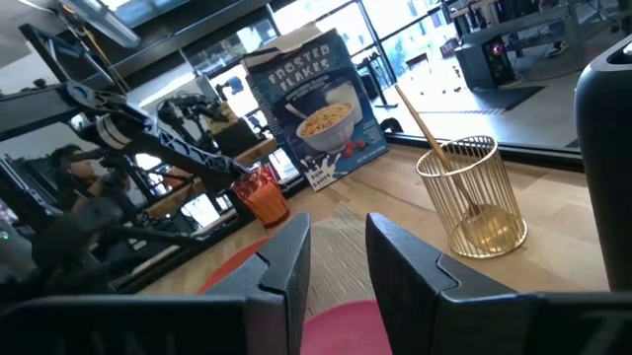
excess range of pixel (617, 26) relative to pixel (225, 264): 212 cm.
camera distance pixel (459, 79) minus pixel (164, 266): 270 cm.
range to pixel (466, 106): 304 cm.
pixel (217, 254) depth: 73 cm.
